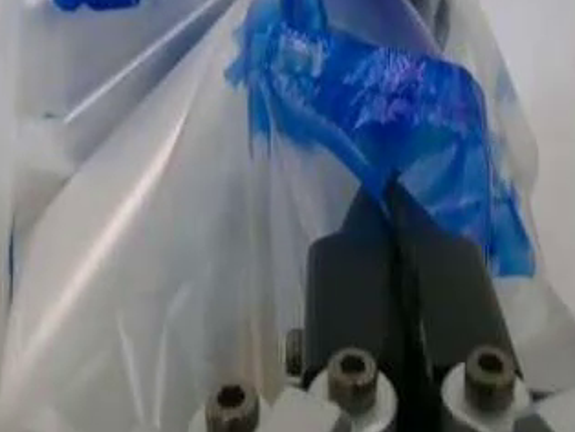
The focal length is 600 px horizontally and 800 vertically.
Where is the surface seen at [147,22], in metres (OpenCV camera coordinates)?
(-0.058, -0.061, 0.252)

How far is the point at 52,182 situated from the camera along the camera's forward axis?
266mm

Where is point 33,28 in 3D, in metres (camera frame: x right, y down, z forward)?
(-0.100, -0.056, 0.242)

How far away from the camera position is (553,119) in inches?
16.94

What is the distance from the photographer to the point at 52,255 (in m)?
0.270

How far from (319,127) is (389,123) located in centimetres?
1.5

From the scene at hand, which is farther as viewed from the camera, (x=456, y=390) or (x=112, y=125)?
(x=112, y=125)

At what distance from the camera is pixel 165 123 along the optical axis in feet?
0.858

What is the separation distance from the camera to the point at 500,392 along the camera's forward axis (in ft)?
0.253

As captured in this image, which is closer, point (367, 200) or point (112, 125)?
point (367, 200)

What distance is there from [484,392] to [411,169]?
0.187ft

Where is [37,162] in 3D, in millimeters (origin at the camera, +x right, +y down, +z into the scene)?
(-106, -17, 261)

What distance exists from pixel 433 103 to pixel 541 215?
1.247ft

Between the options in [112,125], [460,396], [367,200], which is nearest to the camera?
[460,396]

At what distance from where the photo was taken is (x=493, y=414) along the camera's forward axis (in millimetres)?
77

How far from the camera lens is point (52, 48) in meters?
0.246

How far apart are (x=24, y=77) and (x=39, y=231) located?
5.3 centimetres

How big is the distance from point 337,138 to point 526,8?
29.8 cm

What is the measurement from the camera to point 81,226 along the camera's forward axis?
26.6 centimetres

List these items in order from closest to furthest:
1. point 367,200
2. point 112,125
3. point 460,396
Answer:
point 460,396 < point 367,200 < point 112,125

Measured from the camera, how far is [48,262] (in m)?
0.271

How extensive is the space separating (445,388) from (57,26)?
21.1 cm

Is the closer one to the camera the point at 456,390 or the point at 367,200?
the point at 456,390
